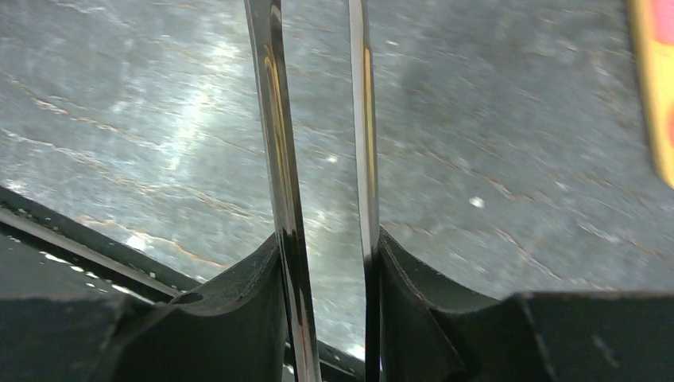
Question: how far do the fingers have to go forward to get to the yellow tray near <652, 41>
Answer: about 97 mm

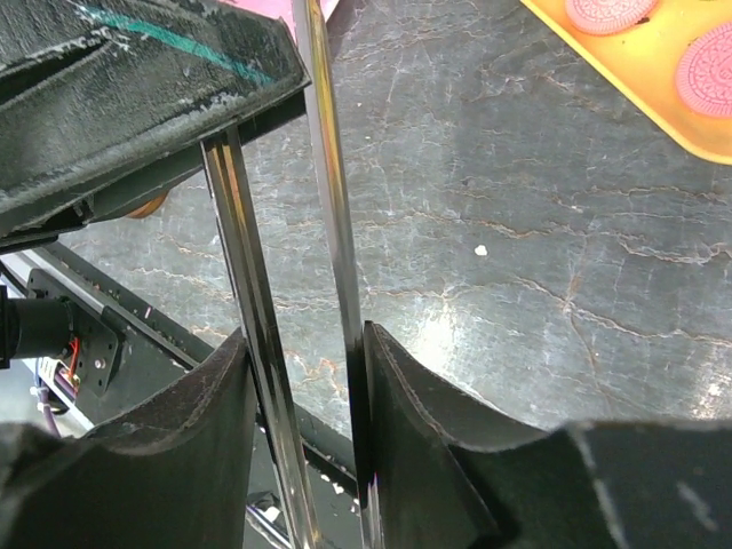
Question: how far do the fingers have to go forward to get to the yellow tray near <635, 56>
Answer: about 163 mm

